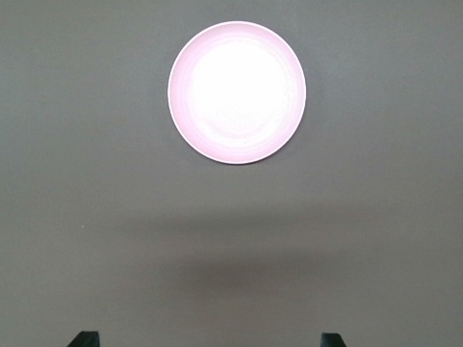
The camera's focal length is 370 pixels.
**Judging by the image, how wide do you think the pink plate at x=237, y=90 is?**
~20.0 cm

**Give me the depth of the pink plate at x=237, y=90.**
~54.9 cm

